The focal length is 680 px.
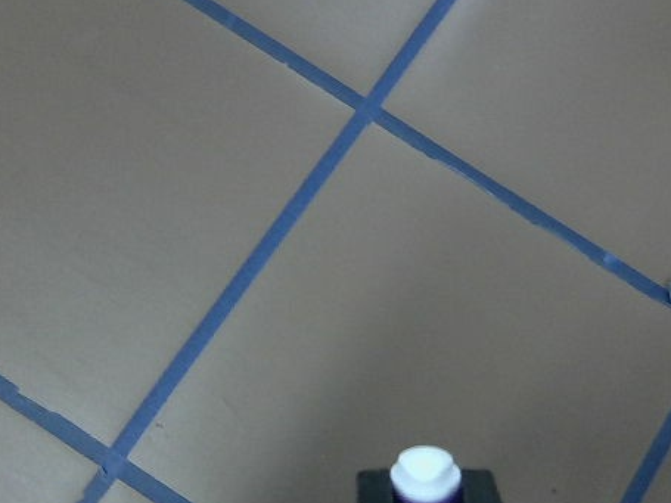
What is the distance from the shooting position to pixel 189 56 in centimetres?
40.7

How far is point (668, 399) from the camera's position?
37.3cm

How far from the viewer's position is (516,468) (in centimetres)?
36.2

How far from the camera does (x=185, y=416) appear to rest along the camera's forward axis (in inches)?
14.29

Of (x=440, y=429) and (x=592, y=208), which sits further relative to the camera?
(x=592, y=208)

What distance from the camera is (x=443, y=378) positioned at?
37.2 centimetres

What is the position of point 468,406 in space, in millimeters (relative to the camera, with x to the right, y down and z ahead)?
(73, 85, 369)

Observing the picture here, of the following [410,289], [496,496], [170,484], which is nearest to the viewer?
[496,496]

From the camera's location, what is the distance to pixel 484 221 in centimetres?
39.2

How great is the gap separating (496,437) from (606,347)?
0.082m

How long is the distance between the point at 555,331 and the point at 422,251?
88 millimetres

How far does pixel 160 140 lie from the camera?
0.396 m

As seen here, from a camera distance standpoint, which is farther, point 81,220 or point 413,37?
point 413,37

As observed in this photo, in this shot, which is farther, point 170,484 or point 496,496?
point 170,484

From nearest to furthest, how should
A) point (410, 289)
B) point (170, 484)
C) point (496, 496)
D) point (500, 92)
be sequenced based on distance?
point (496, 496), point (170, 484), point (410, 289), point (500, 92)

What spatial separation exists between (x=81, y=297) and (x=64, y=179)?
0.068 m

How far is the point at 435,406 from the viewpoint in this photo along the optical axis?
0.368 metres

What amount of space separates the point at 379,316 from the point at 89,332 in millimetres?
156

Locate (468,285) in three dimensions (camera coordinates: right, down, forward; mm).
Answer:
(75, 19, 383)

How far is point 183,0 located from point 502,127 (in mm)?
204

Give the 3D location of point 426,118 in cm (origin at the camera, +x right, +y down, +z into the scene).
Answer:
(5.4, -7.9, 40.4)

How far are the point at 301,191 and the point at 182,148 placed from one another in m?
0.072

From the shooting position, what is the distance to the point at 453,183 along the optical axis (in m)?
0.396
